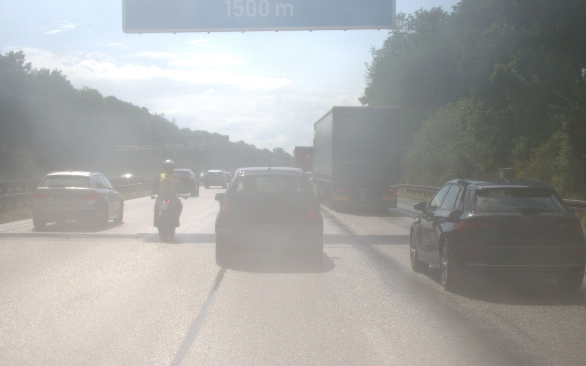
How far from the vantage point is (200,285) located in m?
14.0

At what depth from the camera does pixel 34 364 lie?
819 cm

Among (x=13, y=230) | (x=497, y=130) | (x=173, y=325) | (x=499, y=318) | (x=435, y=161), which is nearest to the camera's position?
(x=173, y=325)

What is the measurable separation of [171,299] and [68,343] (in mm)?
3405

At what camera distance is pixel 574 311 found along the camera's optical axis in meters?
11.4

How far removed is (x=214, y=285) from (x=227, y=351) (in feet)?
17.2

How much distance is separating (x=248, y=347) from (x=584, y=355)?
287 centimetres

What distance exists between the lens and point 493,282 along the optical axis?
12.6 meters

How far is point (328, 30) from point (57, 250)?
44.3 feet

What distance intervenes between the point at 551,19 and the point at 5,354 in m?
33.8

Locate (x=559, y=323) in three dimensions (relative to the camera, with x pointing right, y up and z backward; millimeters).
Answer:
(2745, -1467, -10680)

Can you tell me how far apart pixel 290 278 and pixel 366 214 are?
79.8ft

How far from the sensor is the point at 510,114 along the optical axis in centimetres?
6322

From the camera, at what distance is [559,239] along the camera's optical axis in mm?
12450

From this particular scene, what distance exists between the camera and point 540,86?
56953mm

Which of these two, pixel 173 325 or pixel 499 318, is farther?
pixel 499 318

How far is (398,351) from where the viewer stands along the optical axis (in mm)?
8711

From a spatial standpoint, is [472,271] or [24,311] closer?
[24,311]

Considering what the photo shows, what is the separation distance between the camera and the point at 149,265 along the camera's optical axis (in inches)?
656

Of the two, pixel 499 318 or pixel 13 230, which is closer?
pixel 499 318

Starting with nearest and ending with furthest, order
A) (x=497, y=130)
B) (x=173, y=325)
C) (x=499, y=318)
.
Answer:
(x=173, y=325), (x=499, y=318), (x=497, y=130)

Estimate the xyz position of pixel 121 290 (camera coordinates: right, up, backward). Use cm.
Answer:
(-216, -141, -1332)

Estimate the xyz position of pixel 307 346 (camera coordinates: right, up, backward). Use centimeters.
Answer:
(14, -148, -928)
